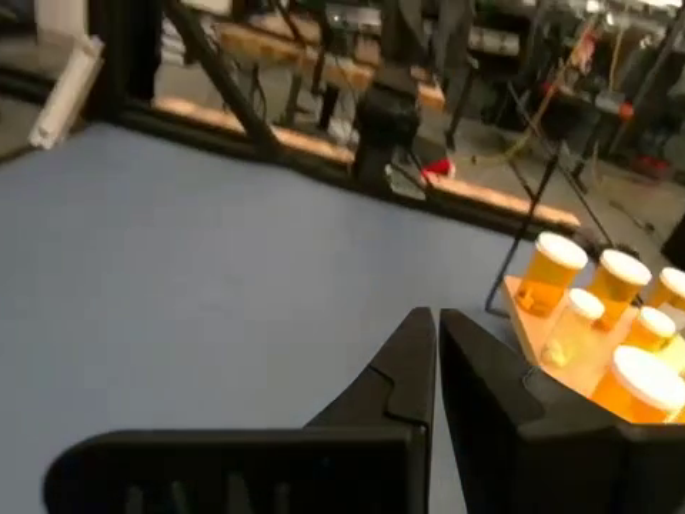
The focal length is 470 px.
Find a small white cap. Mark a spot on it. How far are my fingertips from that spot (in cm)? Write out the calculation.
Where the fingertips would meet: at (446, 333), depth ≈ 10.9 cm
Small white cap: at (621, 263), depth ≈ 42.5 cm
Forward = object depth − fingertip depth = 42.5 − 10.9 = 31.6 cm
Right of the fingertips ≈ 19.1 cm
Down from the fingertips ≈ -1.0 cm
Total distance = √(forward² + right² + down²) = √(31.6² + 19.1² + (-1.0)²) = 36.9 cm
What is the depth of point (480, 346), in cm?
8.4
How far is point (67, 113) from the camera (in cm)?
54.1
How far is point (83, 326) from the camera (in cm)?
31.9
